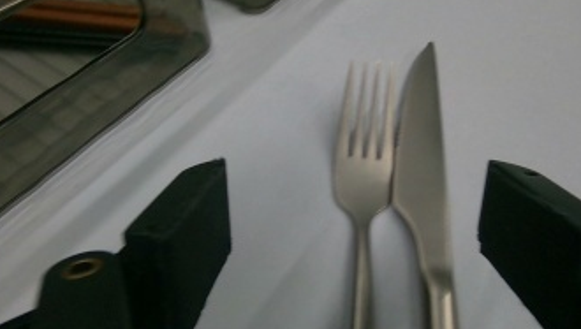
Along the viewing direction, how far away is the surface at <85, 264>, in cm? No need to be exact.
7
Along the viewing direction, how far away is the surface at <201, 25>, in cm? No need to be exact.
19
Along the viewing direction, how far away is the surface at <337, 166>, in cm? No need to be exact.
16
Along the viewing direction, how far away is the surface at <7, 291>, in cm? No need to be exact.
14
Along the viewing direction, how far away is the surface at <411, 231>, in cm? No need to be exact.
14
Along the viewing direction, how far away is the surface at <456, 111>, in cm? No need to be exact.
17
